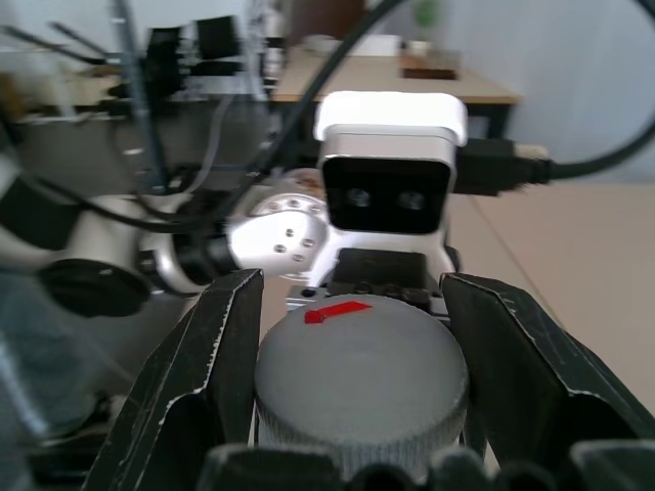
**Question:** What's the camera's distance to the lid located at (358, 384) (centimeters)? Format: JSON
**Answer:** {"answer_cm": 8.2}

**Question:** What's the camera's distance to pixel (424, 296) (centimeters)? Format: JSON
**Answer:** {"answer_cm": 14.2}

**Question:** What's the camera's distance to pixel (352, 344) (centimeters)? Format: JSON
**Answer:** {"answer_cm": 9.1}

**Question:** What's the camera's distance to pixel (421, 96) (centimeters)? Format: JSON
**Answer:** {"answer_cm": 13.2}

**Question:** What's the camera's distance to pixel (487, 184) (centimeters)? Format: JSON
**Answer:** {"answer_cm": 14.8}

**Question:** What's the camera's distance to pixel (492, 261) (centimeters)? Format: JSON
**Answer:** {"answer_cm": 52.4}

